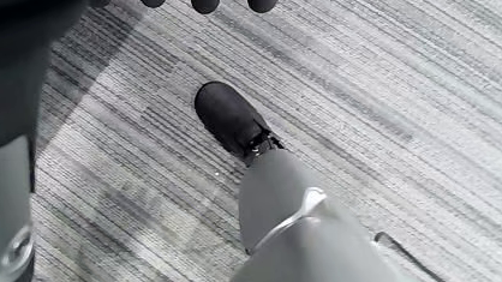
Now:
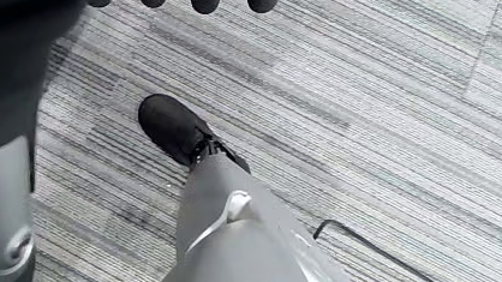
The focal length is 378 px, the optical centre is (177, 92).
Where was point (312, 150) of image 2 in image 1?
[369, 159]
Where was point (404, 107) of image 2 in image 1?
[473, 126]
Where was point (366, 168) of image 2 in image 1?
[424, 184]
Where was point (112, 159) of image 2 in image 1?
[163, 139]
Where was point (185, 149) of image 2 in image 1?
[241, 140]
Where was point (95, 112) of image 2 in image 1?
[152, 91]
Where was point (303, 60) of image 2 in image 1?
[371, 64]
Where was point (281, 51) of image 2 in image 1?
[349, 52]
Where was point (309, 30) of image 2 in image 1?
[381, 33]
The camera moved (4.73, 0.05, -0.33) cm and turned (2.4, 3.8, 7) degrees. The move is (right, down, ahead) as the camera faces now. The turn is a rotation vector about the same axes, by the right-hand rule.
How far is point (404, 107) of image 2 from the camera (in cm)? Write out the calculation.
Same point in image 1: (473, 126)
Lens distortion: small
Corrected for the turn = (473, 126) rotated by (-2.4, -3.8, -7) degrees = (438, 107)
Shift in x = 438 − 404 = 34 px
Pixels from centre = 438 − 177 = 261 px
Depth = (focal length × move right − pixels from centre × move ahead) / shift = (378 × 4.73 − 261 × (-0.33)) / 34 = (1787.94 − (-86.13)) / 34 = 1874.07 / 34 = 55.1 cm
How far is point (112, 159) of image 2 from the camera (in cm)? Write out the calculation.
Same point in image 1: (163, 139)
Lens distortion: small
Corrected for the turn = (163, 139) rotated by (-2.4, -3.8, -7) degrees = (145, 158)
Shift in x = 145 − 112 = 33 px
Pixels from centre = 145 − 177 = -32 px
Depth = (focal length × move right − pixels from centre × move ahead) / shift = (378 × 4.73 − (-32) × (-0.33)) / 33 = (1787.94 − 10.56) / 33 = 1777.38 / 33 = 53.9 cm
